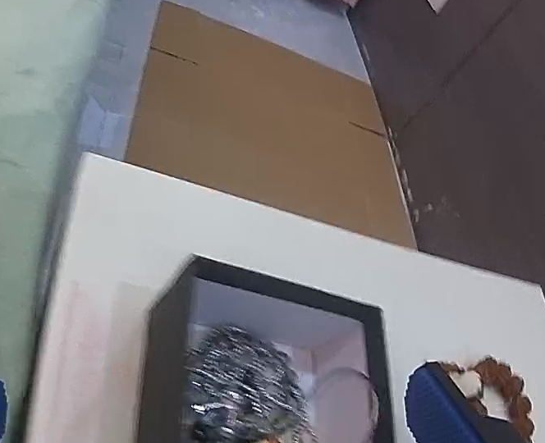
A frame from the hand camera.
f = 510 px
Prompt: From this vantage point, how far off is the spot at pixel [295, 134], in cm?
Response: Approx. 118.9 centimeters

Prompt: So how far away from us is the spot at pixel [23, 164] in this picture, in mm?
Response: Approx. 266 millimeters

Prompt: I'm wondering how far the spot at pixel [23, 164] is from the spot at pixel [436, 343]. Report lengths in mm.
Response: Approx. 306 millimeters

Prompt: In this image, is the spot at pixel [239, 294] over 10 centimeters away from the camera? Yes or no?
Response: Yes

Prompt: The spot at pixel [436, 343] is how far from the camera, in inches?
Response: Approx. 13.9 inches

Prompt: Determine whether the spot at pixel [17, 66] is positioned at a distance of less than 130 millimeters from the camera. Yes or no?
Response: No

